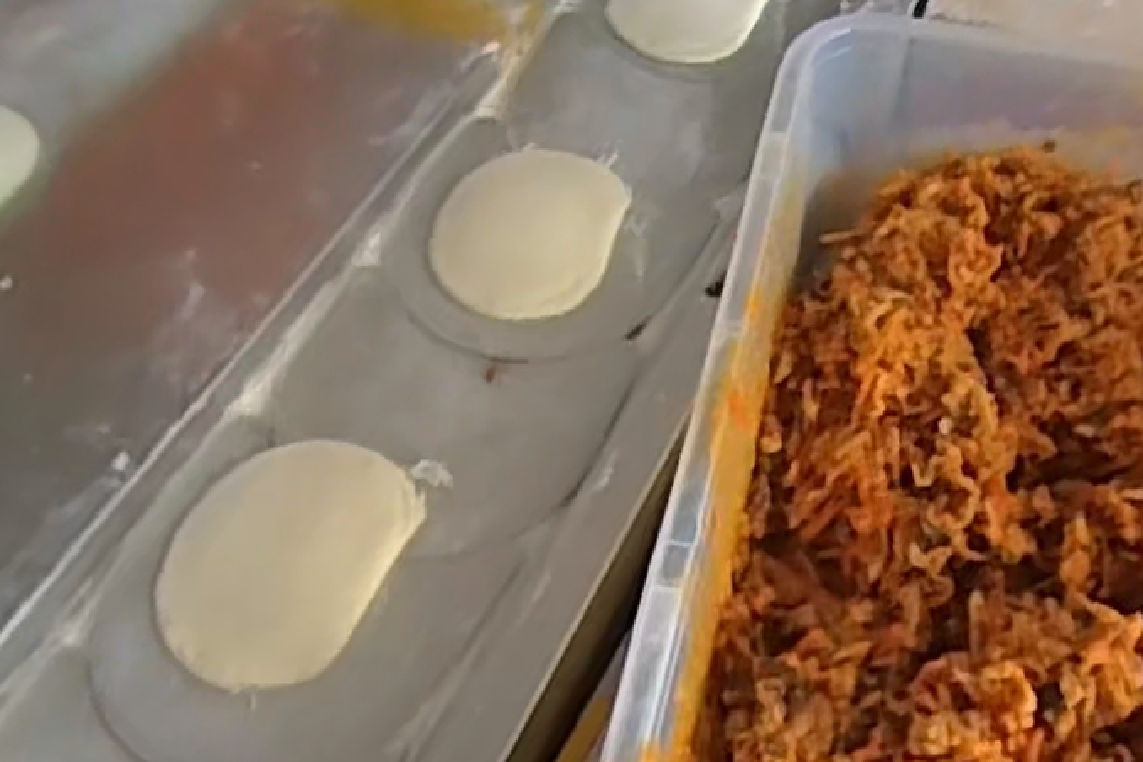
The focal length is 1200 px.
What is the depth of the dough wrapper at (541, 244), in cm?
56.8
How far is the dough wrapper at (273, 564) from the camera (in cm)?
46.5
